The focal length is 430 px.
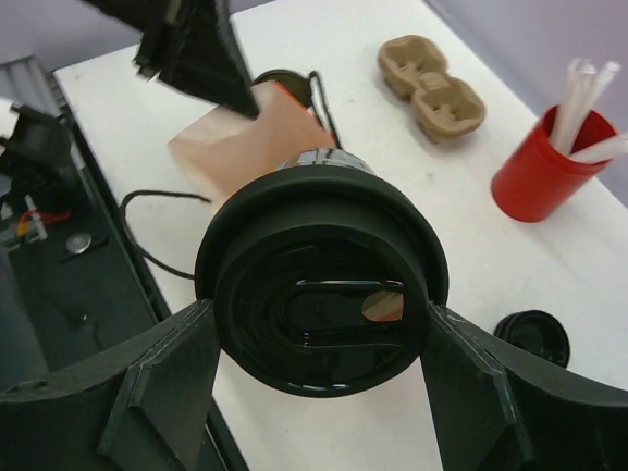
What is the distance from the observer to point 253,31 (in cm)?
79.4

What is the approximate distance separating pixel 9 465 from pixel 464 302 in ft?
1.970

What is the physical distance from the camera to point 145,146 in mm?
664

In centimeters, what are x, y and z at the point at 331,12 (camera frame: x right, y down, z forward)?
(3.4, -43.7, 83.4)

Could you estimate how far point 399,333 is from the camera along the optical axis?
138mm

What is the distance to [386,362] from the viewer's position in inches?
5.62

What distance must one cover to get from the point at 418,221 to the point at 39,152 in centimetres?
51.1

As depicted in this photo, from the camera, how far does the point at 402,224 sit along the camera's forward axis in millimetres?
136

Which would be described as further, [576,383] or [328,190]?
[328,190]

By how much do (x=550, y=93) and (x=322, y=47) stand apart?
42.0 cm

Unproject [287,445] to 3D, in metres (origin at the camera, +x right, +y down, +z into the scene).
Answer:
(-0.031, 0.247, 0.500)

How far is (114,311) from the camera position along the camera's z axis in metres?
0.550

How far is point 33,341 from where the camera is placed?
526mm

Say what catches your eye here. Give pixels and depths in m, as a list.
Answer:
- spare carrier (432, 85): 0.693 m

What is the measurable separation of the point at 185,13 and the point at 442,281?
274 mm

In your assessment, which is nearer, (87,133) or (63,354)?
(63,354)

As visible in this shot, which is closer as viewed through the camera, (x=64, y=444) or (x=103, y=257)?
(x=64, y=444)

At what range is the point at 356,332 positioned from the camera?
14.2 centimetres
